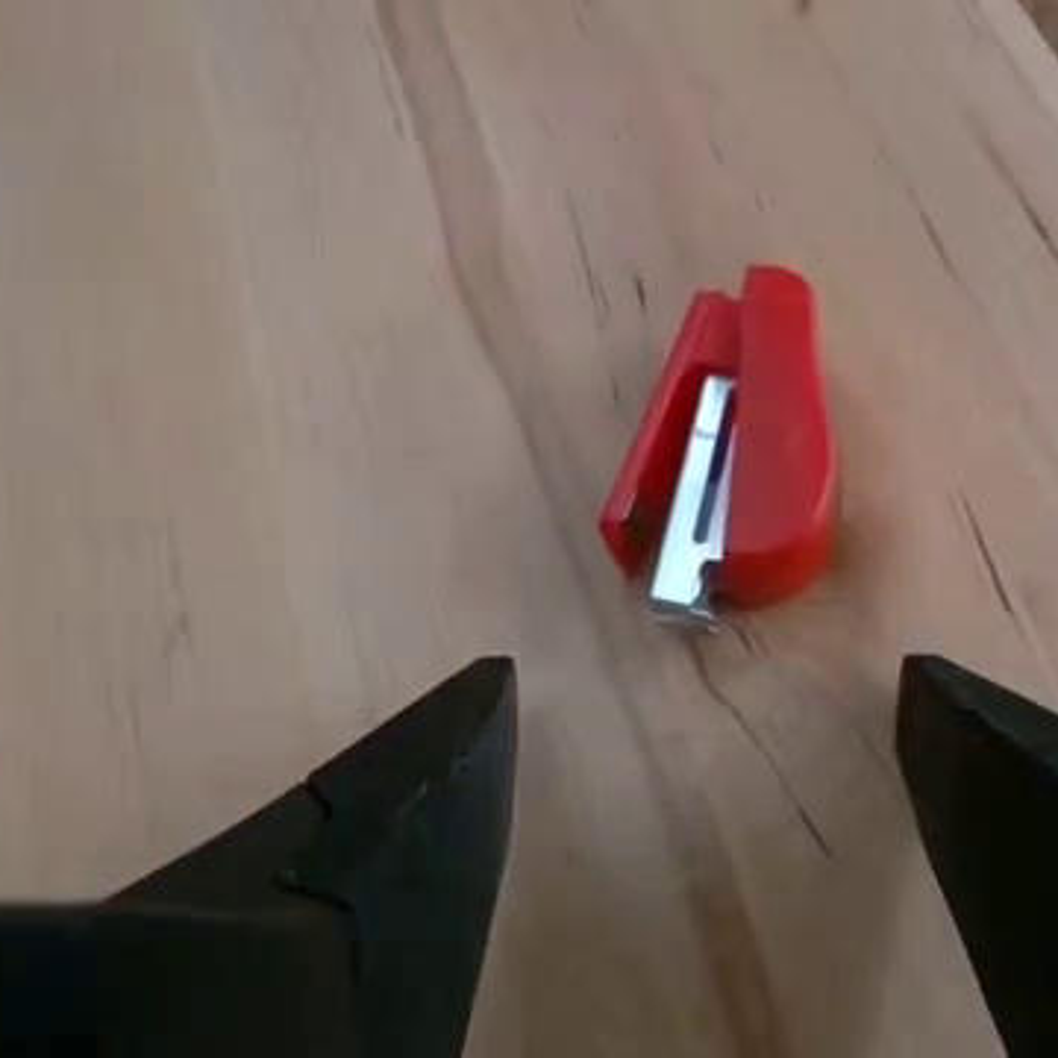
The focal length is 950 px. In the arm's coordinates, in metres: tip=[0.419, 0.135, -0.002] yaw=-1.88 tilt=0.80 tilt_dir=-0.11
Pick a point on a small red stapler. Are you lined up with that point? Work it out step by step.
Small red stapler: at (736, 442)
Going straight down, the gripper lands at: (729, 706)
Error right in the picture ≈ 0.004 m
Error up in the picture ≈ 0.027 m
Picture right, in the arm's axes = (cos(yaw), sin(yaw)) = (cos(-1.88), sin(-1.88)) = (-0.304, -0.953)
Picture up, in the arm's axes = (-sin(yaw), cos(yaw)) = (0.953, -0.304)
Move = error right × picture right + error up × picture up = 0.004 × (-0.304, -0.953) + 0.027 × (0.953, -0.304) = (0.025, -0.012) m
New position = tip + move = (0.419, 0.135) + (0.025, -0.012) = (0.444, 0.123) m
Distance to move = √(0.025² + (-0.012)²) = 0.028 m
Lined up (within 0.02 m)? 0.028 ≥ 0.02, so no
